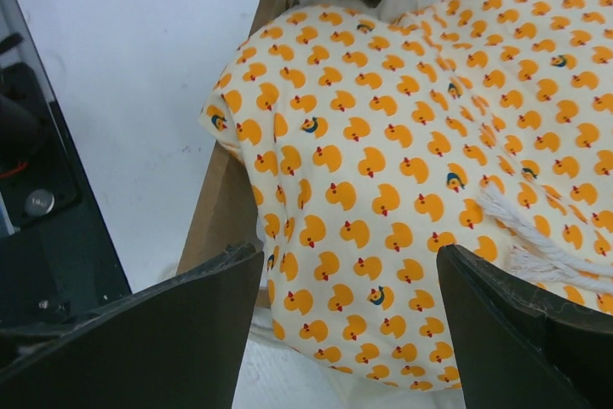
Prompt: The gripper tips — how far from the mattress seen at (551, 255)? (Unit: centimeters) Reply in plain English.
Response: 13.8 centimetres from the fingertips.

